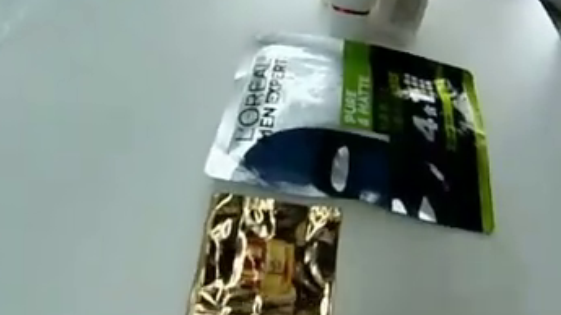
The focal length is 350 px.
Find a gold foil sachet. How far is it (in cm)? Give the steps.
Position in the image: (267, 267)
Endpoints: (200, 258), (336, 275)
Apparent size = √((336 - 200)² + (275 - 258)²) = 137 px
Real size ≈ 6.3 cm
Distance = focal length · real size / apparent size = 350 · 6.3 / 137 = 16.1 cm
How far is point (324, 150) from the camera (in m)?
0.172
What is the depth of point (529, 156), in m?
0.165
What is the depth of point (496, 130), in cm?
17.4
